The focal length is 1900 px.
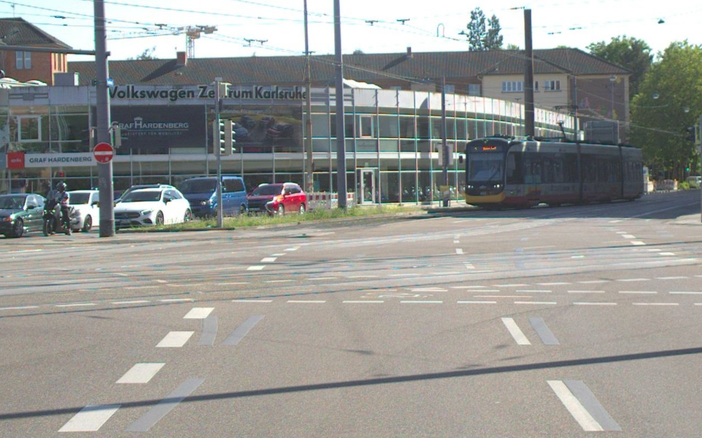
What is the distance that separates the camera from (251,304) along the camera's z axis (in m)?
22.9

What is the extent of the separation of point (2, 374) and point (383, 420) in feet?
14.5

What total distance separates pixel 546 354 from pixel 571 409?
13.2 feet

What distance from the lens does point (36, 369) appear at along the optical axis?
16051mm

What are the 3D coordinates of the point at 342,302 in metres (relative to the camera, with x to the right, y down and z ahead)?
(-0.10, 1.01, 23.13)

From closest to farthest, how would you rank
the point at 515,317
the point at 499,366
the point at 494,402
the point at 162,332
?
1. the point at 494,402
2. the point at 499,366
3. the point at 162,332
4. the point at 515,317

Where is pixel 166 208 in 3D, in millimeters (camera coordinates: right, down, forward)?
(-6163, -356, 63517)

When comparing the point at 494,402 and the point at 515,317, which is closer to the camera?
the point at 494,402

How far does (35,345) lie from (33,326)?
199cm

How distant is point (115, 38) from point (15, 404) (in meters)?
42.0

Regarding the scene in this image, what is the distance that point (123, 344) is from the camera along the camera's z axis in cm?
1826

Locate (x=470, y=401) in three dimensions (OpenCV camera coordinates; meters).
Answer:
(0.87, 1.31, 13.76)

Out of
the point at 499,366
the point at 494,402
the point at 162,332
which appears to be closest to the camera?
the point at 494,402

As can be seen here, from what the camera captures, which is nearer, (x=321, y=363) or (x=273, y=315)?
(x=321, y=363)

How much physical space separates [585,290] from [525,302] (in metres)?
2.02

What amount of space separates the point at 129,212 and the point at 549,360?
129ft

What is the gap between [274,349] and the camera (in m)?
17.7

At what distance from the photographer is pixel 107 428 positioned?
12.3 meters

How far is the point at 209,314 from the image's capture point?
21358 millimetres

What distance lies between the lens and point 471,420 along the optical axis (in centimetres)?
1263

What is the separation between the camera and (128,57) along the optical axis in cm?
5533

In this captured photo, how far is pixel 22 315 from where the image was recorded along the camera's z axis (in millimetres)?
21157

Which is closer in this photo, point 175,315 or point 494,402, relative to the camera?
point 494,402
